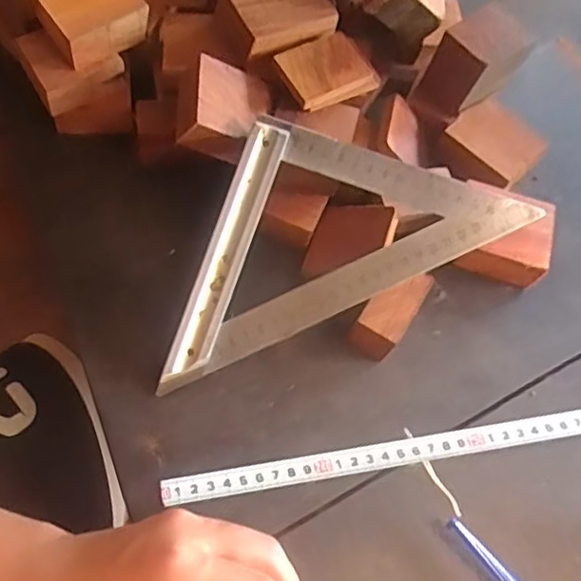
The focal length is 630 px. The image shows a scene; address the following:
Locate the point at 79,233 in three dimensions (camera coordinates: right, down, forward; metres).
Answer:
(-0.477, -0.128, 1.379)

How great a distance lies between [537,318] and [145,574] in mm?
324

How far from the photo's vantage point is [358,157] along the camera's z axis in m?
0.414

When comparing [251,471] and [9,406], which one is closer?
[251,471]

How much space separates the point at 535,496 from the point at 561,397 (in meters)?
0.069

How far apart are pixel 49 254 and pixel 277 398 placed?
1090 millimetres

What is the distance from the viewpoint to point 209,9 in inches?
18.37

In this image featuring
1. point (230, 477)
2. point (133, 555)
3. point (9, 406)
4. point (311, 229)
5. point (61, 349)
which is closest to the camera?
point (133, 555)

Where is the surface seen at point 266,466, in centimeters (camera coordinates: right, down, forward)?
(-1.6, 10.7, 39.0)

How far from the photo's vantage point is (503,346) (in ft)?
1.500

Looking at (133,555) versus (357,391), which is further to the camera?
(357,391)

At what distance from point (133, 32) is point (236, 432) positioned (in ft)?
0.911

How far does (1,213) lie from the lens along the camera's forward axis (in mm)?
1360

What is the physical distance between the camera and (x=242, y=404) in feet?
1.331

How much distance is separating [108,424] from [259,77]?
25.7 cm

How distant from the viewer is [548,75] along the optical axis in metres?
0.560

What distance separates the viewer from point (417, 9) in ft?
1.474

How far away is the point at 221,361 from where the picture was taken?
0.400m

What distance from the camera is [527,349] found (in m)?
0.459

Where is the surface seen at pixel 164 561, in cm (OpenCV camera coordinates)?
(-5.6, 12.0, 27.6)

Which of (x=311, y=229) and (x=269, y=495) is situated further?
(x=311, y=229)

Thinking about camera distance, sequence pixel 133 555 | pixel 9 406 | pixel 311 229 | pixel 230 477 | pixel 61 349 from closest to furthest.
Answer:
pixel 133 555
pixel 230 477
pixel 311 229
pixel 9 406
pixel 61 349

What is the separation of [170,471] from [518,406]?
22.9 cm
